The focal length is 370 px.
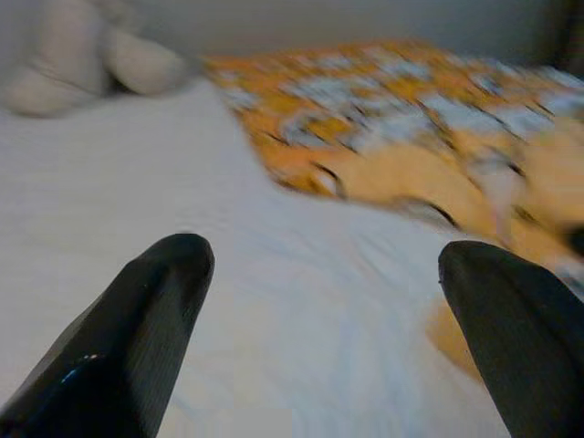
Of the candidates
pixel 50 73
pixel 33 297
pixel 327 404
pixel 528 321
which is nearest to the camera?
pixel 528 321

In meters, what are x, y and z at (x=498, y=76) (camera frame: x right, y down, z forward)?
(0.508, -0.358, 0.916)

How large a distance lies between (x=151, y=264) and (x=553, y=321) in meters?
0.076

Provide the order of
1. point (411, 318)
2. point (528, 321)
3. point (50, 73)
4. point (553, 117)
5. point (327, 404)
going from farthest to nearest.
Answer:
point (50, 73), point (553, 117), point (411, 318), point (327, 404), point (528, 321)

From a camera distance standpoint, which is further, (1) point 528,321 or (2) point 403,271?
(2) point 403,271

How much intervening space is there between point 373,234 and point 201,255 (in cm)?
37.4

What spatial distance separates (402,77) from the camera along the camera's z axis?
971 millimetres

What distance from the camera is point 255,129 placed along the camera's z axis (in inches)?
29.62

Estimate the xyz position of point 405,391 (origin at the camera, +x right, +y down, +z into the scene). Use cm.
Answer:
(9.0, 13.8, 29.9)

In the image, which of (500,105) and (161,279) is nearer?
(161,279)

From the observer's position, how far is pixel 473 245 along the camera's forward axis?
98mm

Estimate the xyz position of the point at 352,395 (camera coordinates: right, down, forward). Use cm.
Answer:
(4.7, 14.1, 29.9)

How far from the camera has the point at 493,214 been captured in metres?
0.427

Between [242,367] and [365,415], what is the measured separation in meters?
0.110

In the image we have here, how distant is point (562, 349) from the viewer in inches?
2.37

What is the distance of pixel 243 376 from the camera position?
0.318 m

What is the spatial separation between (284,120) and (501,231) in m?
0.489

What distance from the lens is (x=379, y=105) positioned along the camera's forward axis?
0.808 metres

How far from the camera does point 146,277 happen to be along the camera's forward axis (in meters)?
0.073

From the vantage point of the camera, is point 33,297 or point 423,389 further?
point 33,297

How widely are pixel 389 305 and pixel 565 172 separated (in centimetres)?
22.4

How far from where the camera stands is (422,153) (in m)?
0.539

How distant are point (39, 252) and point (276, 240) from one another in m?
0.311
